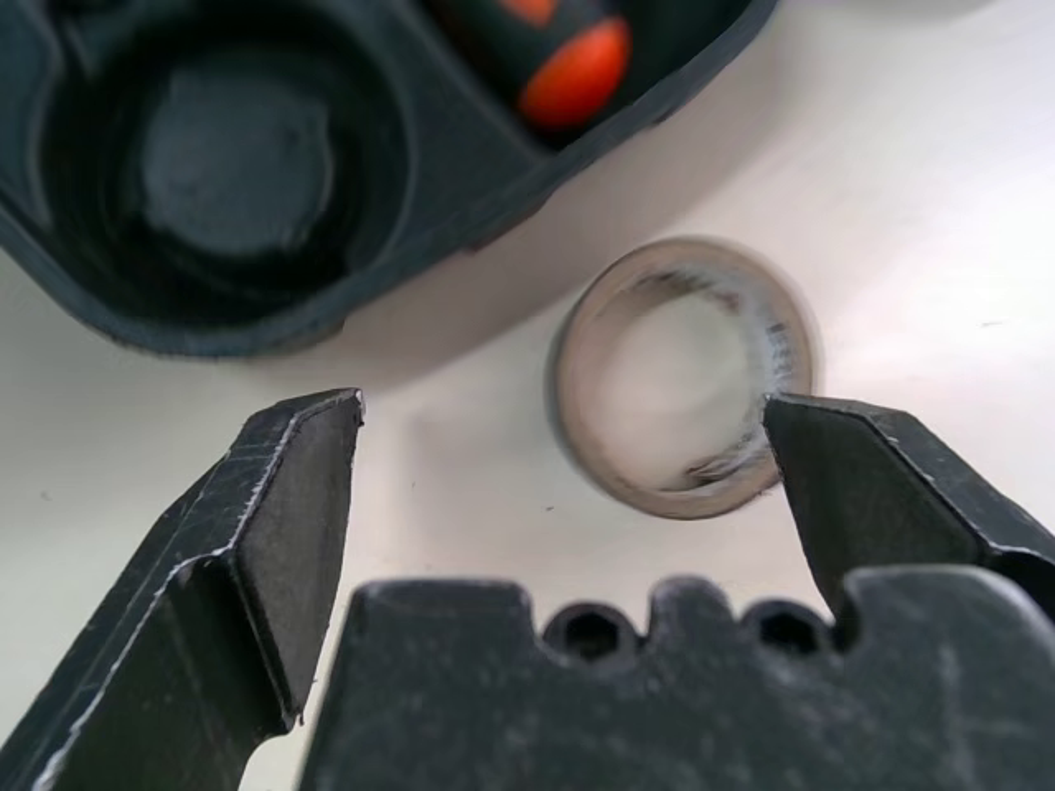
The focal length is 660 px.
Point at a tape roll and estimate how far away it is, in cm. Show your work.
Location: (656, 272)
Endpoints: (630, 505), (729, 245)
Size in the image = √((729 - 630)² + (505 - 245)²) = 278 px
Physical size ≈ 5.4 cm
Distance from the camera = focal length × physical size / size in the image = 660 × 5.4 / 278 = 12.8 cm
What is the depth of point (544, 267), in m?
0.129
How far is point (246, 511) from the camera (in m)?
0.063
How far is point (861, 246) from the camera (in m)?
0.135
